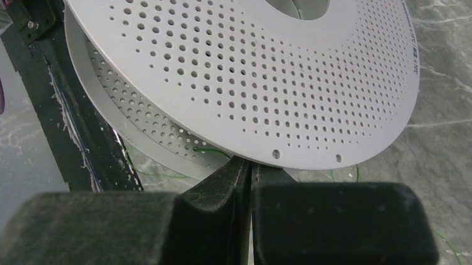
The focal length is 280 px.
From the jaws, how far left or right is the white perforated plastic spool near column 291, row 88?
right: 1.6 centimetres

